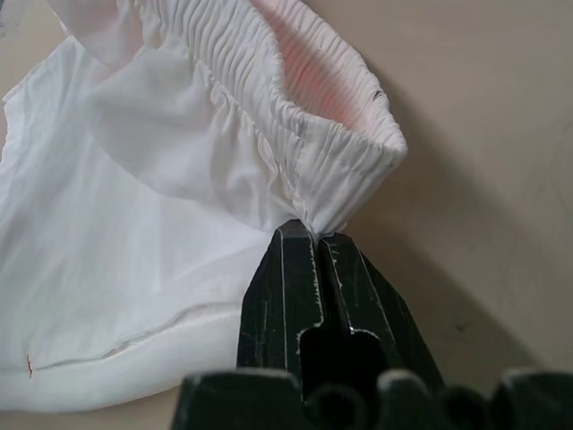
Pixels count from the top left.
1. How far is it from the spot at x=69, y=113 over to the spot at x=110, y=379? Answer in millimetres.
155 mm
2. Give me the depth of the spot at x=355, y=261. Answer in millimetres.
69 mm
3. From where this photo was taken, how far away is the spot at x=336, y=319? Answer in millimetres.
63 mm
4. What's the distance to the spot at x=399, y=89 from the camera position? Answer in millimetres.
110 mm
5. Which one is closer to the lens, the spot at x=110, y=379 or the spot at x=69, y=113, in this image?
the spot at x=110, y=379
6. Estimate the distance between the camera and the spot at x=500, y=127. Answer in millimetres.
94 mm
